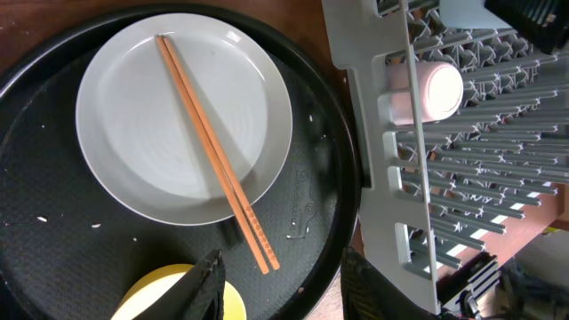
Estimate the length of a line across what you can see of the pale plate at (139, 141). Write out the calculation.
True size ≈ 18.5 cm
Opposite edges: (86, 70), (281, 167)
Size in the image = √((281 - 86)² + (167 - 70)²) = 218 px
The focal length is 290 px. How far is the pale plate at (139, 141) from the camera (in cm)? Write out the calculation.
Depth = focal length · true size / size in the image = 290 · 18.5 / 218 = 24.6 cm
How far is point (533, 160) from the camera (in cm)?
48.7
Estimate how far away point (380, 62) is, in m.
0.294
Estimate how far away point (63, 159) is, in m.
0.231
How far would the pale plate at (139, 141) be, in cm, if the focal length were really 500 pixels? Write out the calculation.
Depth = focal length · true size / size in the image = 500 · 18.5 / 218 = 42.4 cm
